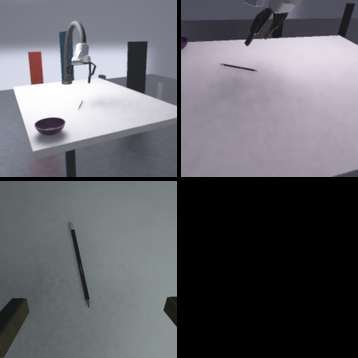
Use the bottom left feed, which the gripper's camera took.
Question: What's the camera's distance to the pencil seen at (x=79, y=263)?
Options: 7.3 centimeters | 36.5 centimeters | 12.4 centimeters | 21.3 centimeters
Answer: 21.3 centimeters

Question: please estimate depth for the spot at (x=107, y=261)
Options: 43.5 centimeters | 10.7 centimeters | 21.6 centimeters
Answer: 21.6 centimeters

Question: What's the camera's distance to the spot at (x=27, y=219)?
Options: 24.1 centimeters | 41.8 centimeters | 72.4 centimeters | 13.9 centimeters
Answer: 24.1 centimeters

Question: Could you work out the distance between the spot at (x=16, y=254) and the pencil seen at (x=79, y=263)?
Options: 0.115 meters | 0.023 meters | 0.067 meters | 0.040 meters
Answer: 0.115 meters

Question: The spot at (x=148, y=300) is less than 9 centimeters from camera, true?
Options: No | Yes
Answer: No

